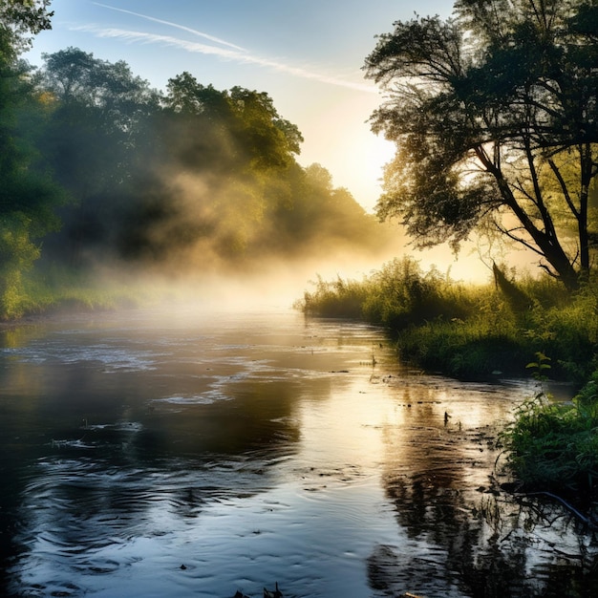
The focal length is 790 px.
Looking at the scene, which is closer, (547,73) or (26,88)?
(547,73)

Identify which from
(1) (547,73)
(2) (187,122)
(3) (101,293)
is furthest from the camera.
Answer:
(2) (187,122)

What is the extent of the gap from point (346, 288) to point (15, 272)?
17.7 metres

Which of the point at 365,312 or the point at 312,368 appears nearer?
the point at 312,368

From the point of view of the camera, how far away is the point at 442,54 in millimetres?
25578

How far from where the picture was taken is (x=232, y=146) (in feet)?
217

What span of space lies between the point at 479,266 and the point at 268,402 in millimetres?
39148

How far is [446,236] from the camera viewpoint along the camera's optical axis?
2611 centimetres

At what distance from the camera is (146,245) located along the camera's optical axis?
221 feet

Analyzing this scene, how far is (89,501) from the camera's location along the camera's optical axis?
26.7 ft

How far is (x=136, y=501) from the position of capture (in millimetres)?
8133

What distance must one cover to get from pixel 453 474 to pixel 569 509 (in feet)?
5.54

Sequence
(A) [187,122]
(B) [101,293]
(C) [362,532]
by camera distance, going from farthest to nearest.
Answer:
(A) [187,122] > (B) [101,293] > (C) [362,532]

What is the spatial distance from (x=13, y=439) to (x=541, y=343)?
12167 mm

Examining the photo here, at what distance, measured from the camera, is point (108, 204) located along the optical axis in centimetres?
6450

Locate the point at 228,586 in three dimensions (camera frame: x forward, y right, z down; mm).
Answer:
(5945, -531, 2172)

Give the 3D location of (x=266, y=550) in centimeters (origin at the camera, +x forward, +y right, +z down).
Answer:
(668, -28, 214)

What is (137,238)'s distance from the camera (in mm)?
66812

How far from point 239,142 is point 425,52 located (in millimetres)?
41956

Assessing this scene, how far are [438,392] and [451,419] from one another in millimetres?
3320

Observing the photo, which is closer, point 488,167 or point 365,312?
point 488,167

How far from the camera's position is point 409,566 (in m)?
6.31

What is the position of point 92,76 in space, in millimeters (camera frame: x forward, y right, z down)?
(69062, -18181, -19525)
